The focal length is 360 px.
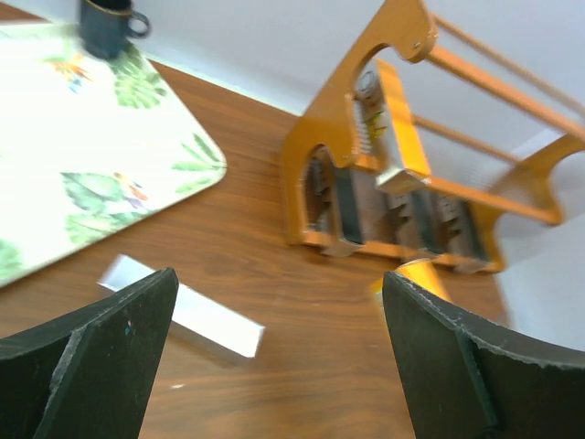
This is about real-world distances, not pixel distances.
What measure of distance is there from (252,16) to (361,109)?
9.31 inches

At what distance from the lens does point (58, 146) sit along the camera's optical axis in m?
0.416

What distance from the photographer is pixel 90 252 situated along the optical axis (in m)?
0.385

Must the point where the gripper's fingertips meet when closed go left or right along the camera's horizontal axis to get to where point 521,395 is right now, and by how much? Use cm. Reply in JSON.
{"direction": "right", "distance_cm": 4.5}

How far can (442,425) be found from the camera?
3.53 inches

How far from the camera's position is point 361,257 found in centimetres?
58.4

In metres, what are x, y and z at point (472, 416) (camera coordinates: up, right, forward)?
(-0.041, 0.037, 0.075)

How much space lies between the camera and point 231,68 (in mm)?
618

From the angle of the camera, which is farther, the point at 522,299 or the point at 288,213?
the point at 522,299

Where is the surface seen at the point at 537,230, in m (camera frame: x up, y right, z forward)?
(-0.016, 0.515, 0.761)

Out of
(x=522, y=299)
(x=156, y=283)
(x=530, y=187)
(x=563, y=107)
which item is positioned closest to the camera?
(x=156, y=283)

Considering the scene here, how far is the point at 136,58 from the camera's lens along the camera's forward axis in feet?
1.753

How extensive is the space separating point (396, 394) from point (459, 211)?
360mm

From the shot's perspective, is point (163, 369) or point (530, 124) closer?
point (163, 369)

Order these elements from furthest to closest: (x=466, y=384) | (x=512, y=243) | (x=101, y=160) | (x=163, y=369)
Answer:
(x=512, y=243) > (x=101, y=160) > (x=163, y=369) > (x=466, y=384)

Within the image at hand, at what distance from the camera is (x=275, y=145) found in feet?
1.998

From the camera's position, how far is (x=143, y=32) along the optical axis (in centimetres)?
51.1

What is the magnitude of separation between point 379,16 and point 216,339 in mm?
407

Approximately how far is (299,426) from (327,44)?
56.5 cm

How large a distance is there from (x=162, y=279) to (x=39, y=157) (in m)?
0.371

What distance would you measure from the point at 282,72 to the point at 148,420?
0.556 m

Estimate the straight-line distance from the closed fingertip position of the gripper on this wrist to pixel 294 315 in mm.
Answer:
341

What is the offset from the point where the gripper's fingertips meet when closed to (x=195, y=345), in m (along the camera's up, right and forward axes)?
(-0.112, -0.106, 0.245)

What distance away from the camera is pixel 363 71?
1.607 feet

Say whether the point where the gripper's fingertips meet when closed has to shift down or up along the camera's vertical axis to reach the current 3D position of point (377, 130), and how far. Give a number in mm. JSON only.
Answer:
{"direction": "up", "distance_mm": 139}

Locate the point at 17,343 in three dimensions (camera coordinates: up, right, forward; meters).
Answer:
(-0.026, -0.061, 0.076)
